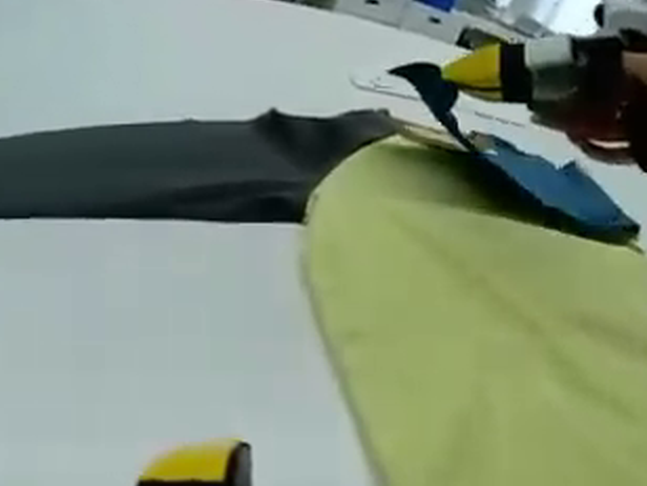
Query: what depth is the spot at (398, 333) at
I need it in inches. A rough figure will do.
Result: Roughly 9 inches
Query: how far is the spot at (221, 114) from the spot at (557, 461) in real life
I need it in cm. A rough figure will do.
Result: Roughly 36 centimetres
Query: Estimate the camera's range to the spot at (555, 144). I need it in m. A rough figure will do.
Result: Roughly 0.61 metres
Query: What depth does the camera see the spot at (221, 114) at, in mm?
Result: Roughly 381 millimetres
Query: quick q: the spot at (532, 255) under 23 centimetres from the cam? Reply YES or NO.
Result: NO
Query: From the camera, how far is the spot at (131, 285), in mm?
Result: Roughly 209 millimetres
